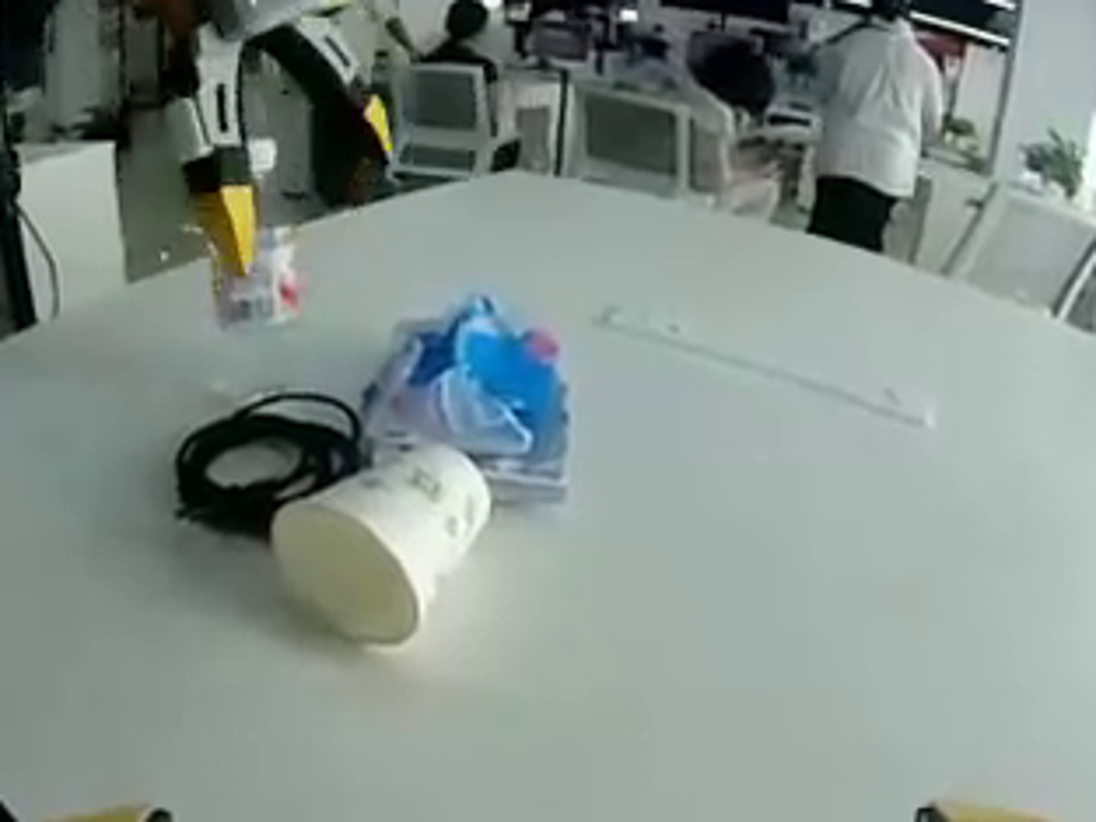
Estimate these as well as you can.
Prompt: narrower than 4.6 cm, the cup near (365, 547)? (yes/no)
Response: no

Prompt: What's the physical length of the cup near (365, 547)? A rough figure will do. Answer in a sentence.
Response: At full length, the cup near (365, 547) measures close to 10 cm.

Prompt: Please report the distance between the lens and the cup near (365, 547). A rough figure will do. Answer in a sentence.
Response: The camera sees the cup near (365, 547) at a depth of 29 cm.

